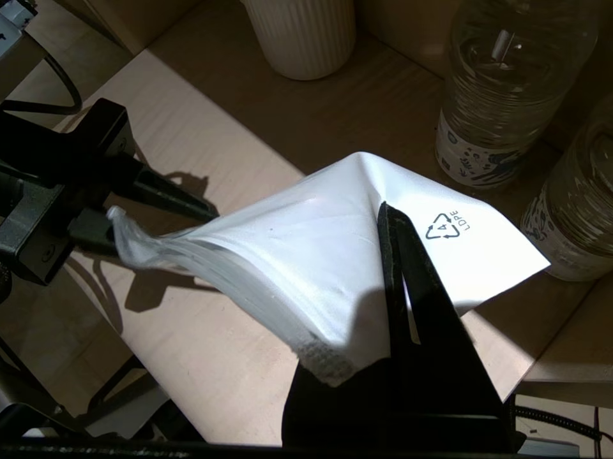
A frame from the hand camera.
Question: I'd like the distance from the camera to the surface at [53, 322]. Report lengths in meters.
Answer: 1.291 m

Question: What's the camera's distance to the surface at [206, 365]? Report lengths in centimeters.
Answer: 32.7 cm

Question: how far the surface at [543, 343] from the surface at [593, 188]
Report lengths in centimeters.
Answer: 13.6 cm

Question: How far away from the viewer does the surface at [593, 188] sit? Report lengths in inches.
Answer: 7.2 in

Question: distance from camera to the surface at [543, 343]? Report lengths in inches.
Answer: 10.7 in

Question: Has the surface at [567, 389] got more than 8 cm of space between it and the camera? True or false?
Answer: true

